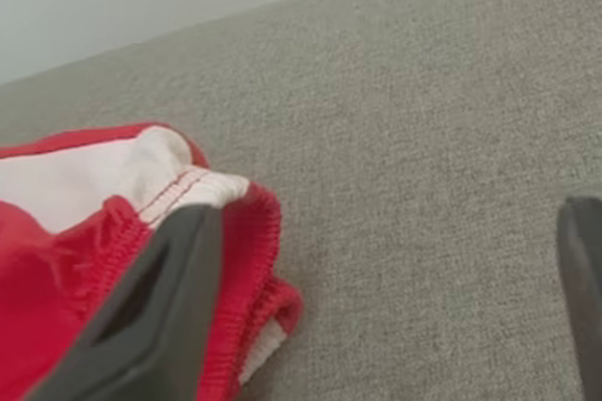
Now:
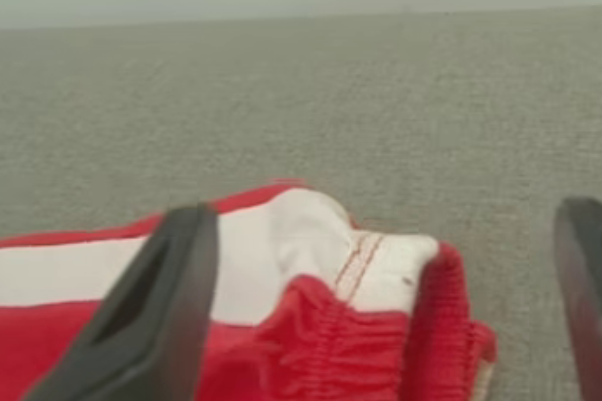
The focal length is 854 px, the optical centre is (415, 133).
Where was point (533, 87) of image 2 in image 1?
[253, 66]
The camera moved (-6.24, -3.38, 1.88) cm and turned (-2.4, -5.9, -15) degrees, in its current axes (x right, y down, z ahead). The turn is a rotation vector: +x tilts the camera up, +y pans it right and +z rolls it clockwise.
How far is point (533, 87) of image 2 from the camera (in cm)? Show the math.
Same point in image 1: (253, 66)
Lens distortion: small
Without the rotation = (253, 66) rotated by (2.4, 5.9, 15) degrees = (368, 3)
Shift in x = 368 - 533 = -165 px
Pixels from centre = 368 - 415 = -47 px
Depth = (focal length × move right - pixels from centre × move ahead) / shift = (854 × (-6.24) - (-47) × 1.88) / (-165) = (-5328.96 - (-88.36)) / (-165) = -5240.6 / (-165) = 31.8 cm
